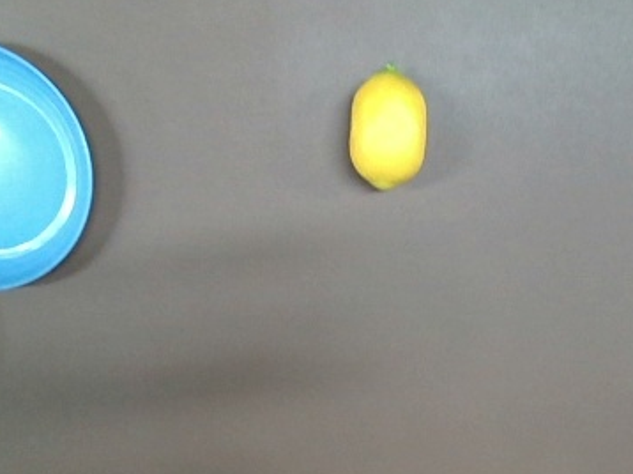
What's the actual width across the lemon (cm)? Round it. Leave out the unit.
6
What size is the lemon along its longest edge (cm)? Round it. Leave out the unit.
9
